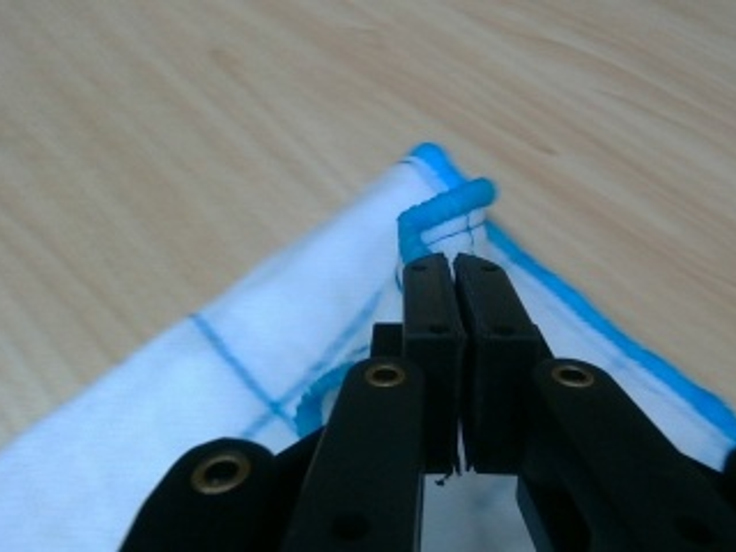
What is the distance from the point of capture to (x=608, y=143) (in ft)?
0.644

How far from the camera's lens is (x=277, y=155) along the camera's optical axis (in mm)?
191

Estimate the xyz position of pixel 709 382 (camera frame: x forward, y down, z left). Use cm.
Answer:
(14.4, 3.2, -10.4)

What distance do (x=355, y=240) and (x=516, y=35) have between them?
5.57 inches

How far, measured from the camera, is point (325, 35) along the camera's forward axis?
0.231 meters

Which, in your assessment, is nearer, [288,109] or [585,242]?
[585,242]

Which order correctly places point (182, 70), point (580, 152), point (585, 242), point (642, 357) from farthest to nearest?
point (182, 70) → point (580, 152) → point (585, 242) → point (642, 357)

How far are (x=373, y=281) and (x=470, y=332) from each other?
0.081 metres

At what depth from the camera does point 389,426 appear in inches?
2.46

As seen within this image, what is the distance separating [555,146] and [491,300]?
0.132 metres

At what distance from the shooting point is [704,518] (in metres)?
0.047

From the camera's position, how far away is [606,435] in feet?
0.192

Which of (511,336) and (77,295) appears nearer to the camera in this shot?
(511,336)

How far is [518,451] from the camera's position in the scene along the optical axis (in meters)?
0.078

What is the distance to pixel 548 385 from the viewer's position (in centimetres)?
6.9

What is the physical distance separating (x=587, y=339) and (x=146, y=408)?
13.0cm

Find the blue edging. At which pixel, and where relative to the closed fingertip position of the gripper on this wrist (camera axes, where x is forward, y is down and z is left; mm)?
(442, 212), offset (59, -28, -10)

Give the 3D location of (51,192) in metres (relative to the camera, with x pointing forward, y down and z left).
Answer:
(0.182, -0.030, 0.111)
